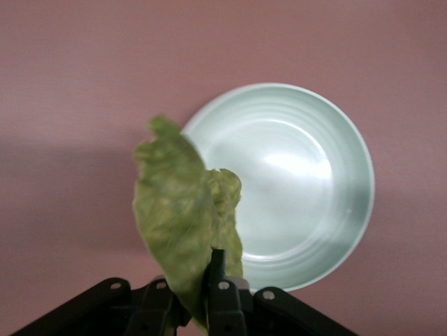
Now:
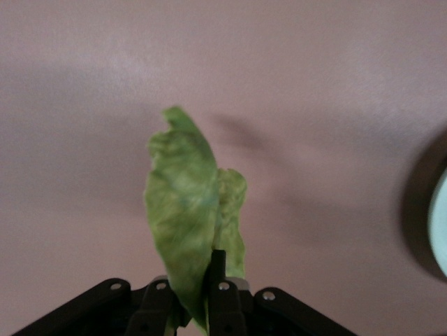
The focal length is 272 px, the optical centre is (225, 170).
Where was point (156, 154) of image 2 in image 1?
moved
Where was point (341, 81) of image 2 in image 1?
[67, 69]
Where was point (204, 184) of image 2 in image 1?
moved
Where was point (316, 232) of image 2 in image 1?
[58, 231]
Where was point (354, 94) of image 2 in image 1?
[81, 81]
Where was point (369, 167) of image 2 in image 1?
[106, 155]
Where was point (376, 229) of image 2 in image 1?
[124, 224]
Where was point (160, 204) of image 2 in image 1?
moved
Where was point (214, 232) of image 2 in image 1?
moved
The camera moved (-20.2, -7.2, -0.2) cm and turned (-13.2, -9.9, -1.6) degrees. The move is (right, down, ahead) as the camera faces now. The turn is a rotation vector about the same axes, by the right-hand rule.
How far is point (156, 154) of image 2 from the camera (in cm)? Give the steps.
In image 1: it moved, so can't triangulate
Depth by eye ≈ 14.7 cm
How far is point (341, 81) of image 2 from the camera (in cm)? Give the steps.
In image 1: (67, 69)
Lens distortion: small
With the camera's turn undone = (67, 69) rotated by (13.2, 9.9, 1.6) degrees = (114, -2)
Disparity in x = 114 - 341 = -227 px
Pixels from centre = 114 - 225 = -111 px
Depth = (focal length × move right - pixels from centre × move ahead) / disparity = (272 × (-20.2) - (-111) × (-0.2)) / (-227) = (-5494.4 - 22.2) / (-227) = -5516.6 / (-227) = 24.3 cm
